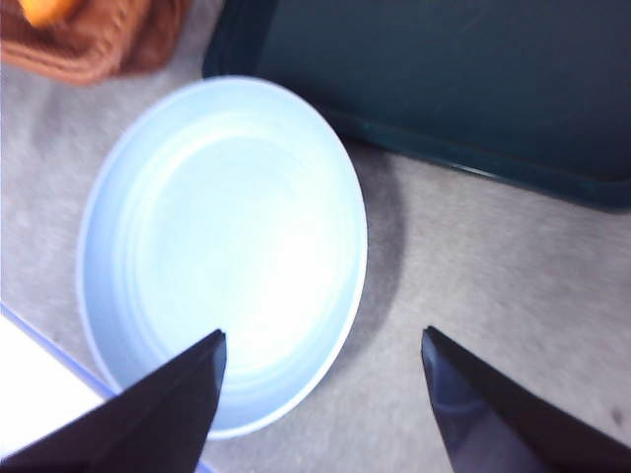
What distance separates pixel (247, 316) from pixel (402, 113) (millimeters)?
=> 143 mm
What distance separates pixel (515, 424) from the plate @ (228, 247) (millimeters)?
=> 220 mm
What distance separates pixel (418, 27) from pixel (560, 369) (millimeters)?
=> 181 mm
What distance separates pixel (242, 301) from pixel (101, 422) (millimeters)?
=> 189 mm
